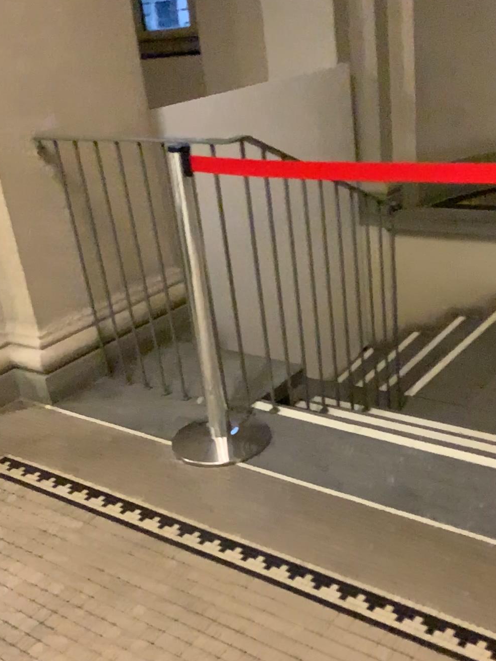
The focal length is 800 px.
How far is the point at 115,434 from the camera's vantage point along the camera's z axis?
294cm

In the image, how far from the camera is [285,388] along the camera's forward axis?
3.23 metres

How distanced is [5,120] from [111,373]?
1091 millimetres

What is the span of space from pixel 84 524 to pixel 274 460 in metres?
0.63

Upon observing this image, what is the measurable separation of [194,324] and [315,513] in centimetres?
75

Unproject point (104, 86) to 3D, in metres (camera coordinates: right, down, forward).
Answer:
(-0.59, -1.00, 3.36)

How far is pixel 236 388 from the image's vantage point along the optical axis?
10.3 feet

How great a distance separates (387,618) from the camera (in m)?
1.87

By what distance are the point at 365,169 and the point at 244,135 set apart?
7.78 feet

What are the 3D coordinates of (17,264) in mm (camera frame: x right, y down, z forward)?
(-895, -256, 3149)

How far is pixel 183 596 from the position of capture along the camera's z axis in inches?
80.8

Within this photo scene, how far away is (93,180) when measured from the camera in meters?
3.21

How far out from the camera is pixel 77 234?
3.23m

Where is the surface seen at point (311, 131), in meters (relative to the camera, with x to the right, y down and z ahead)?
(0.39, -1.19, 4.84)

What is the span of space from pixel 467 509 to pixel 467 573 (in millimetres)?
275

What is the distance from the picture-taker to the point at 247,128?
4394mm

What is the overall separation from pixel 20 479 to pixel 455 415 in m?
1.98

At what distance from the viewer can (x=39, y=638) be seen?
1.97 meters
